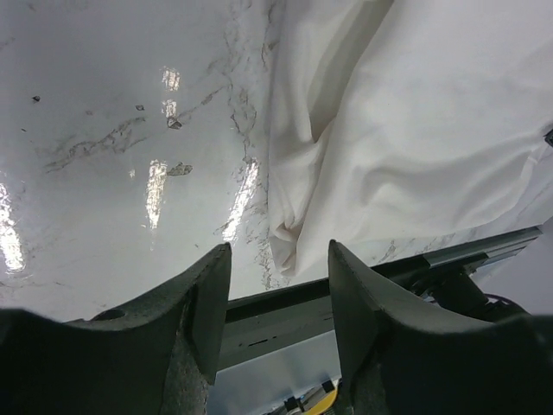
So is the white cloth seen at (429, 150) left of the fingers, or right of them?
right
How much further along its pointing direction must the tool tip go to reach the level of the white cloth?
2.8 in
